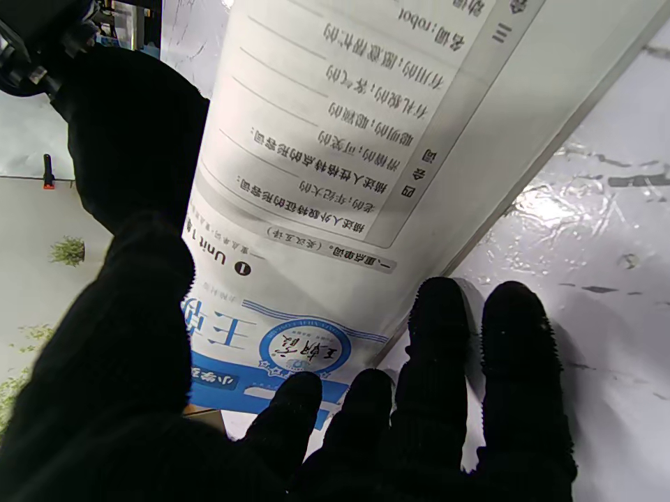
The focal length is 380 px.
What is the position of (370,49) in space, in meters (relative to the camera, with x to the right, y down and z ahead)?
(0.009, -0.049, 0.095)

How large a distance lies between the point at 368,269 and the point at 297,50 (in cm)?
6.9

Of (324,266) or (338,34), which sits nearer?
(338,34)

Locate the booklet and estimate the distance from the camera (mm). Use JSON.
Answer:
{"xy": [353, 173], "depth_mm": 110}

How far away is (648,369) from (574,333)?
18mm

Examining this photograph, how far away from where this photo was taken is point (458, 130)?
105 millimetres

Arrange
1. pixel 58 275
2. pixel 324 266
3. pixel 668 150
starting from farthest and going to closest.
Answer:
pixel 58 275 > pixel 324 266 > pixel 668 150

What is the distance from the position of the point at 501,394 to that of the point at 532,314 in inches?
0.87

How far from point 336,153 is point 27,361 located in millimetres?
739

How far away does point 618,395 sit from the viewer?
96 mm

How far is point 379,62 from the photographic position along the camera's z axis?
95 millimetres

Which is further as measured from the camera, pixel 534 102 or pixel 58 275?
pixel 58 275

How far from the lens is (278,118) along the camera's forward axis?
0.103 meters

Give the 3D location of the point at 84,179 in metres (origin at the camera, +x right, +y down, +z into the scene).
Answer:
(-0.132, -0.038, 0.202)

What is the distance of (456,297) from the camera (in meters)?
0.122

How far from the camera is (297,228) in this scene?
4.73 inches

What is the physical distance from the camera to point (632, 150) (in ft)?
0.306

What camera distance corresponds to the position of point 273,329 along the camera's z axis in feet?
0.476
